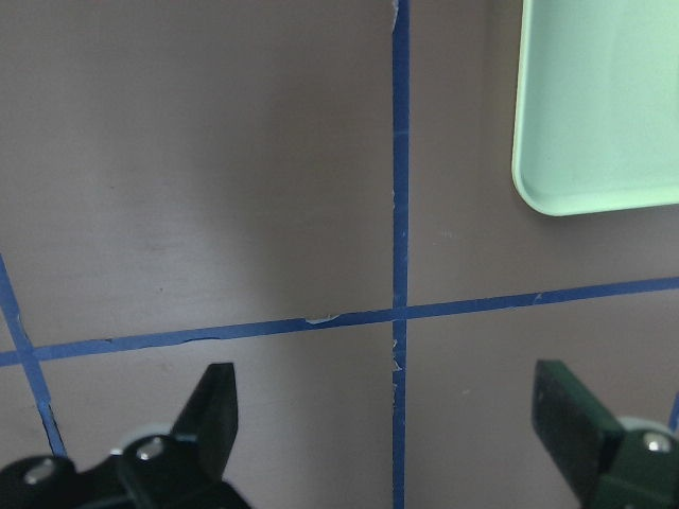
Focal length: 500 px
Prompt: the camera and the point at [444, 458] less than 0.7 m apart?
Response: yes

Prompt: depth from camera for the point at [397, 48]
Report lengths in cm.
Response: It's roughly 27.1 cm from the lens.

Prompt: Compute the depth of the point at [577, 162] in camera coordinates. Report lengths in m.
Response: About 0.311 m.

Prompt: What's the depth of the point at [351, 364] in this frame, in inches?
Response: The point at [351, 364] sits about 13.5 in away.

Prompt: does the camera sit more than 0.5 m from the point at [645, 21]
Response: no

